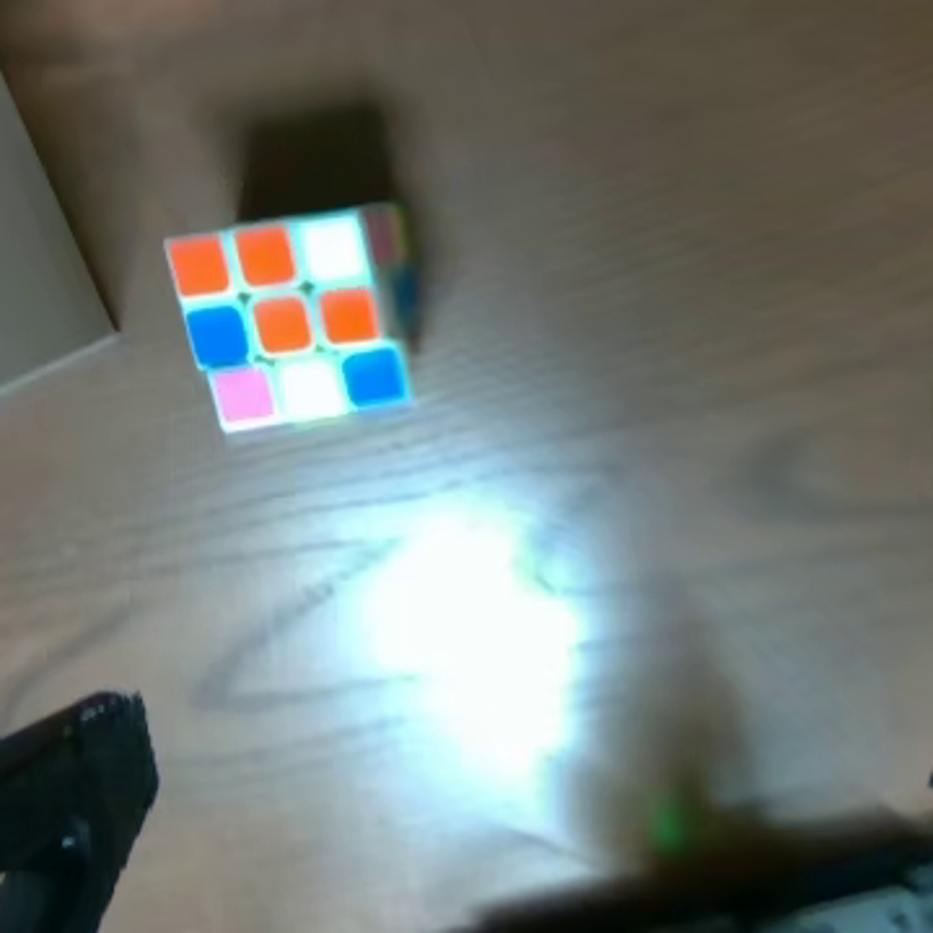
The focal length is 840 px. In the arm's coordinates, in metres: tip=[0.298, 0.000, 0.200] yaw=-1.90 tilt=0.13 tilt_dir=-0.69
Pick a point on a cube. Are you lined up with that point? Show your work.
Cube: pixel (294, 286)
Where the gripper would land: (512, 382)
Error right in the image ≈ -0.060 m
Error up in the image ≈ 0.039 m
Image right, in the arm's axes = (cos(yaw), sin(yaw)) = (cos(-1.90), sin(-1.90)) = (-0.323, -0.946)
Image up, in the arm's axes = (-sin(yaw), cos(yaw)) = (0.946, -0.323)
Move = error right × image right + error up × image up = -0.060 × (-0.323, -0.946) + 0.039 × (0.946, -0.323) = (0.056, 0.044) m
Goal = tip + move = (0.298, 0.000) + (0.056, 0.044) = (0.354, 0.044) m
Length of the move = √(0.056² + 0.044²) = 0.071 m
Lined up (within 0.02 m)? 0.071 ≥ 0.02, so no
